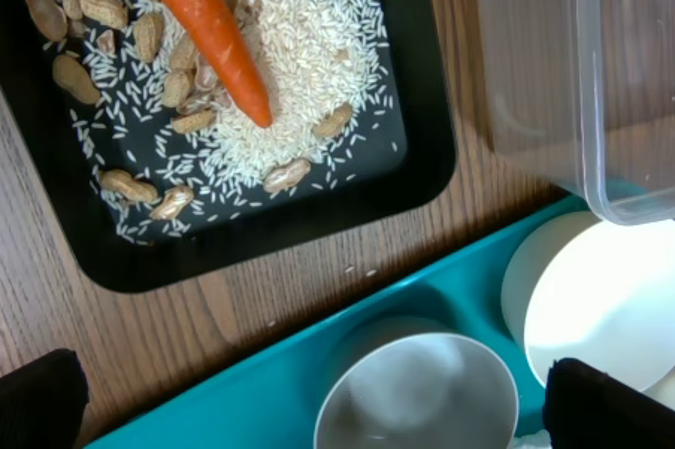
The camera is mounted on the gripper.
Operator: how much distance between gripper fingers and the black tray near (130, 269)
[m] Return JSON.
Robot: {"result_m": 0.174}
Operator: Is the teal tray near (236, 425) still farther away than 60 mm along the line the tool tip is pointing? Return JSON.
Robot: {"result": true}
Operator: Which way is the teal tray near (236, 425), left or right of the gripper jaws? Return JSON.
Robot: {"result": "left"}
